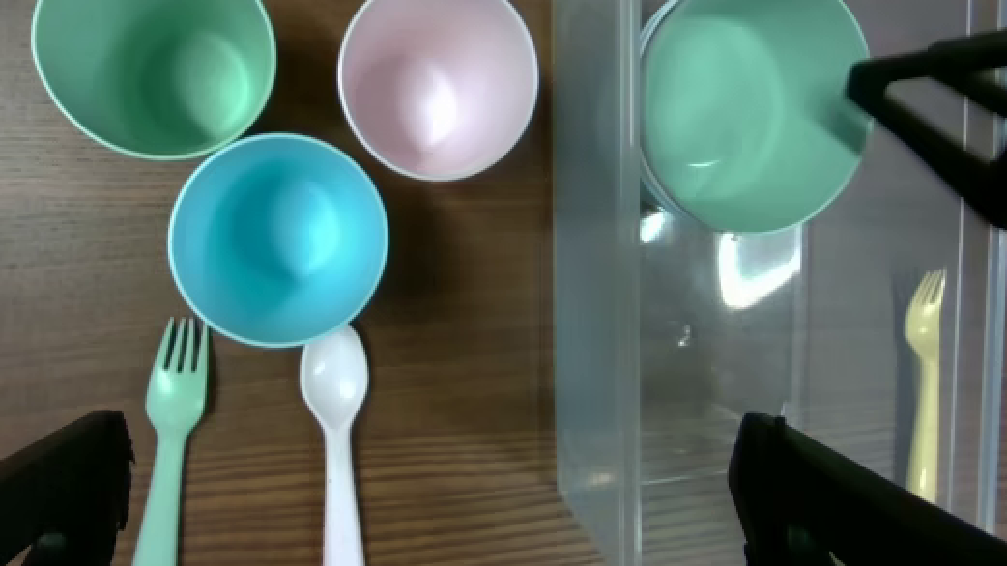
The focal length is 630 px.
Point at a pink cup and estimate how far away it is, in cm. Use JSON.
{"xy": [439, 72], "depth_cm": 31.1}
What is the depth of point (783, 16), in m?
0.299
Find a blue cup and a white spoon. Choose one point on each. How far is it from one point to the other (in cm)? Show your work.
Blue cup: pixel (281, 230), depth ≈ 30.0 cm
White spoon: pixel (331, 364), depth ≈ 30.7 cm
Offset in the image plane ≈ 6.9 cm
Depth offset = 30.7 - 30.0 = 0.7 cm
Distance = √(offset in the image plane² + depth offset²) = √(6.9² + 0.7²) = 6.9 cm
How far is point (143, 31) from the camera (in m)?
0.267
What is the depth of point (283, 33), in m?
0.299
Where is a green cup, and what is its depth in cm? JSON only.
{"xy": [752, 140], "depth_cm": 33.2}
